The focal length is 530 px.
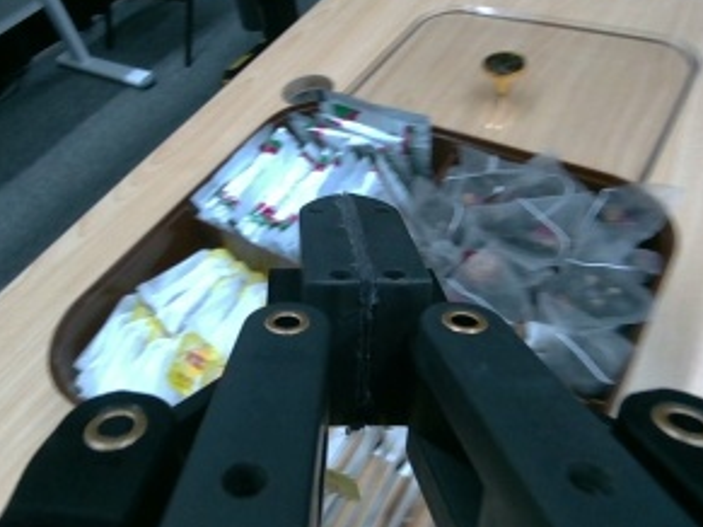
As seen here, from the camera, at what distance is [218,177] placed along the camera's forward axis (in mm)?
334

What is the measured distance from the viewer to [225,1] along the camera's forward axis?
6.982 ft

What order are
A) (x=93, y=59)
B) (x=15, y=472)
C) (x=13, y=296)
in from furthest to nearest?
(x=93, y=59) > (x=13, y=296) > (x=15, y=472)

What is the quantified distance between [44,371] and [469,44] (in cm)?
45.2

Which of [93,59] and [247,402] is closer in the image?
[247,402]

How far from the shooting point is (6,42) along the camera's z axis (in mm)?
1909

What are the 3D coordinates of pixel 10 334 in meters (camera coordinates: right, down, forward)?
(-0.240, 0.050, 0.351)

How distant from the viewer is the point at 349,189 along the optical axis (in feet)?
1.005

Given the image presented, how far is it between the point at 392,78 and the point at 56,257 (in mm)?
327

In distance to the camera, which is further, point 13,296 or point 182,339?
point 13,296

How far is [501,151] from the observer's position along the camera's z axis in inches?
12.43

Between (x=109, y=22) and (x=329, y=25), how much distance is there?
6.343 ft

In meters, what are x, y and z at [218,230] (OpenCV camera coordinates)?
(-0.083, -0.020, 0.320)

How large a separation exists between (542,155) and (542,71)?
0.216 m

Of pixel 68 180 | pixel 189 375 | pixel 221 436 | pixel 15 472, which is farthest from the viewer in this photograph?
pixel 68 180

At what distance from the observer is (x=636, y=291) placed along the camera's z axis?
0.250 metres

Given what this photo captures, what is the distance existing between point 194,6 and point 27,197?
44.58 inches

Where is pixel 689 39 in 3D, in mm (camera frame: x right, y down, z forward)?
(285, -190, 462)

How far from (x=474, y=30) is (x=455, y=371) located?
0.517 meters

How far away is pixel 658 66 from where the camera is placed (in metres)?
0.446

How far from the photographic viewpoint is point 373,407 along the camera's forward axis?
0.302ft

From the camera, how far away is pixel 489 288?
0.832 feet

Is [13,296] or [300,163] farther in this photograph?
[13,296]
